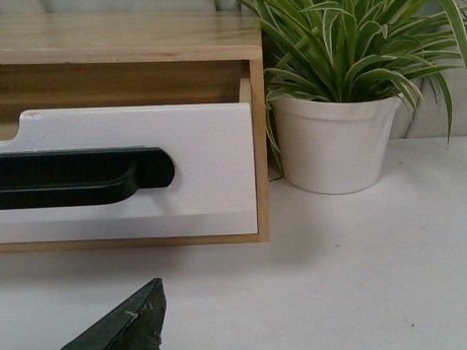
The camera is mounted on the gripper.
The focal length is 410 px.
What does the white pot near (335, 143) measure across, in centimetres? 14 cm
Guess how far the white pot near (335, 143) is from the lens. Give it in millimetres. 488 mm
